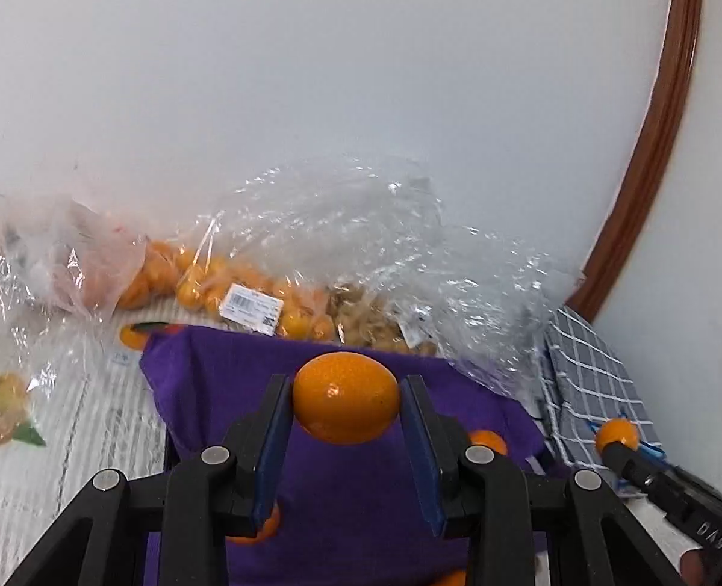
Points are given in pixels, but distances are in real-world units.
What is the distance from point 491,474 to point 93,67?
472 millimetres

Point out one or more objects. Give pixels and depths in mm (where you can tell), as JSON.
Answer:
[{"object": "purple towel", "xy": [351, 505], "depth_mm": 231}, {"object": "fruit-print tablecloth", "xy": [20, 474]}]

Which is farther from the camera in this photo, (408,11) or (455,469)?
(408,11)

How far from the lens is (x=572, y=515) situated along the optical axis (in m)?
0.06

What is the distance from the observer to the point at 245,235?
37.2 cm

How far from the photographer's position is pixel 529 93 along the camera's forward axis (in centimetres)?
44.5

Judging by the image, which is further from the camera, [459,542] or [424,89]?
[424,89]

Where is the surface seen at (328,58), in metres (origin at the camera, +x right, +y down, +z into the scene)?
(-0.034, -0.263, 0.355)

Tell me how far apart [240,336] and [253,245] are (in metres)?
0.12

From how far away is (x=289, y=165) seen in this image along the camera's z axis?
35.4cm

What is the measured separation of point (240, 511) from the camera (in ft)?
0.21

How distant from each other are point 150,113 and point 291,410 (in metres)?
0.38

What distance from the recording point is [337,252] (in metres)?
0.42

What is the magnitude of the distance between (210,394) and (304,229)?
21.1 cm

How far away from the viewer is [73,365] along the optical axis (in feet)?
0.74

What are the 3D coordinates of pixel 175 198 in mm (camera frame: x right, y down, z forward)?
(-214, -110, 382)

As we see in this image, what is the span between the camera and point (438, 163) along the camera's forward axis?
467 mm

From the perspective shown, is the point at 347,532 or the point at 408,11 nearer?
the point at 347,532
